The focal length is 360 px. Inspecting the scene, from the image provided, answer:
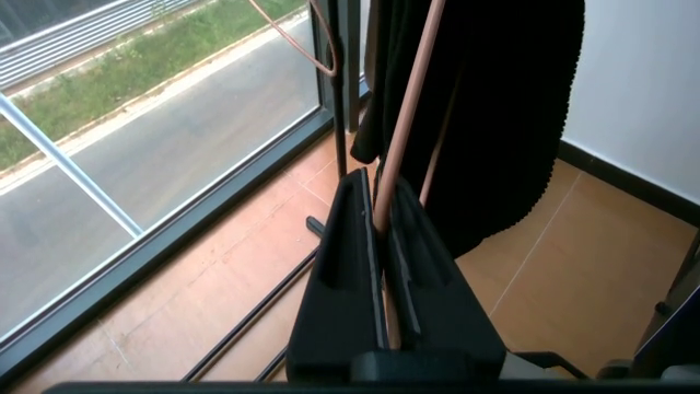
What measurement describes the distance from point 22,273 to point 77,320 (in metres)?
0.20

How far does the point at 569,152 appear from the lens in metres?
1.36

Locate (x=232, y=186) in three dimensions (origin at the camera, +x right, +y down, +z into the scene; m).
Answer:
(-0.430, -0.040, 1.340)

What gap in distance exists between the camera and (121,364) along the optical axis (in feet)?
3.35

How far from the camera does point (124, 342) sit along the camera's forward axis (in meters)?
1.06

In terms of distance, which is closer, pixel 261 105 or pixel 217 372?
pixel 217 372

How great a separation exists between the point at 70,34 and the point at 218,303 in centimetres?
80.4

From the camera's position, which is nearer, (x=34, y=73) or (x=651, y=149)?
(x=34, y=73)

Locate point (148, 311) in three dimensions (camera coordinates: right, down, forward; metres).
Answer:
(-0.623, 0.358, 1.109)

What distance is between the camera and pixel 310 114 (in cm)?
154.6

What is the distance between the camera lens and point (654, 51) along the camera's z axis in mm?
992

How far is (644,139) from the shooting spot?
115.6 centimetres

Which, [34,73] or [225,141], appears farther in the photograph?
[225,141]

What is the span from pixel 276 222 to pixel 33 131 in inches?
27.87

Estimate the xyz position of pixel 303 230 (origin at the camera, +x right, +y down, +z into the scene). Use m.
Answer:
(-0.153, 0.117, 1.261)

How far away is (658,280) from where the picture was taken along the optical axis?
1122 millimetres

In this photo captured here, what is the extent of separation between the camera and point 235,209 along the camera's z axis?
51.83 inches

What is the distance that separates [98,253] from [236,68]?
772mm

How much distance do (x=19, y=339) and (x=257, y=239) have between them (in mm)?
732

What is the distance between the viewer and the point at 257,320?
42.68 inches

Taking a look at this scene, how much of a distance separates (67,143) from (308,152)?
0.79m
